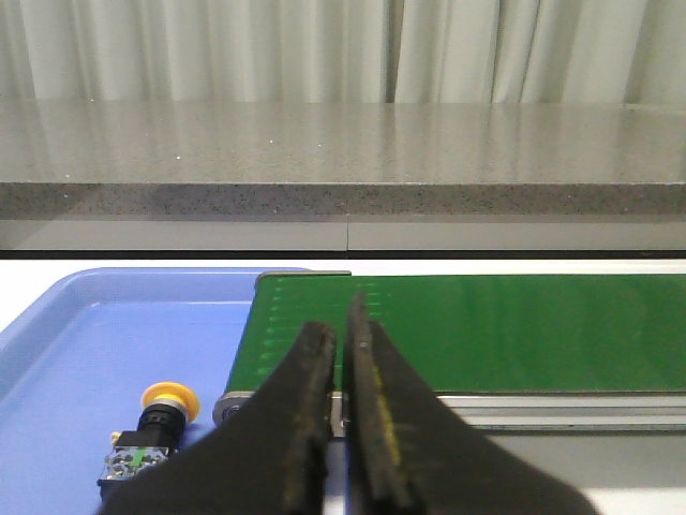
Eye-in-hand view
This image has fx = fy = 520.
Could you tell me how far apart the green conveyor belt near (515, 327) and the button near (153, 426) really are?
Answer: The estimated distance from the button near (153, 426) to the green conveyor belt near (515, 327) is 24.7 cm.
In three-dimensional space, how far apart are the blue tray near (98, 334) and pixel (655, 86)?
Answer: The distance separating the blue tray near (98, 334) and pixel (655, 86) is roughly 119.9 cm.
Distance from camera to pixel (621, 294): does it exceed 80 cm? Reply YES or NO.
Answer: NO.
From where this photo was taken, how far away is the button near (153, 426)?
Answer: Looking through the camera, the button near (153, 426) is about 33.6 cm away.
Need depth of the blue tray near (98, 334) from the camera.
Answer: The estimated depth of the blue tray near (98, 334) from the camera is 48.1 cm.
